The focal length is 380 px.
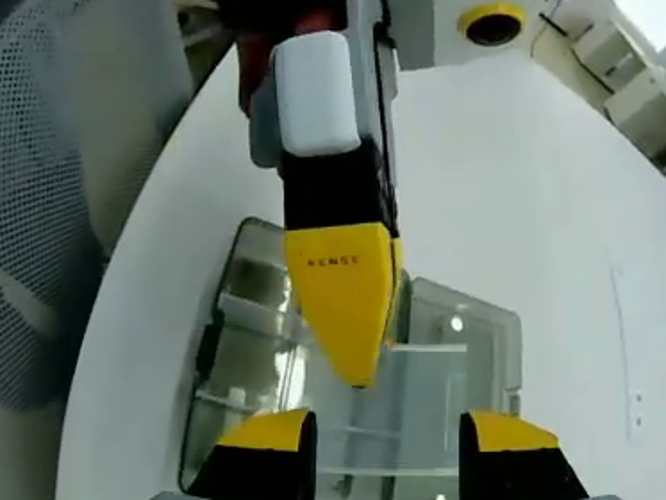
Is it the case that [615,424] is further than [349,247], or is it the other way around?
[615,424]

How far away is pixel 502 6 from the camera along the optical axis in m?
0.104

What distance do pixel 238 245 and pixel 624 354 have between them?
48.5cm

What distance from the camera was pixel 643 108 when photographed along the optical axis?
7.828 ft

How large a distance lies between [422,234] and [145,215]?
228 mm

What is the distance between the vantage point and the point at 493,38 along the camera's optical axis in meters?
0.122

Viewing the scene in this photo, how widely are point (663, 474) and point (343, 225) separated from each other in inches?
24.43

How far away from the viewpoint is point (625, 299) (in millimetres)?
428

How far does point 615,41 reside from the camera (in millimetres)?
2842

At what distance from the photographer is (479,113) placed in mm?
455

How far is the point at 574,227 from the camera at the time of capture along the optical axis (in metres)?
0.438

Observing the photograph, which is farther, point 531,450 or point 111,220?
point 111,220

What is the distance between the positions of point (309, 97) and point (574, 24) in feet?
16.517

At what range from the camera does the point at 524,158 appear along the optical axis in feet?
1.493

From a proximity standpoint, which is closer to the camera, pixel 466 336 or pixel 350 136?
pixel 350 136

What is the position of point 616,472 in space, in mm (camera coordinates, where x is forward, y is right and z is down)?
(293, 321, 270)

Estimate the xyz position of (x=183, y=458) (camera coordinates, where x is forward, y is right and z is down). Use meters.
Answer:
(0.156, -0.077, 0.100)

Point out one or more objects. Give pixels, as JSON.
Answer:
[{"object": "divider", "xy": [432, 383]}]
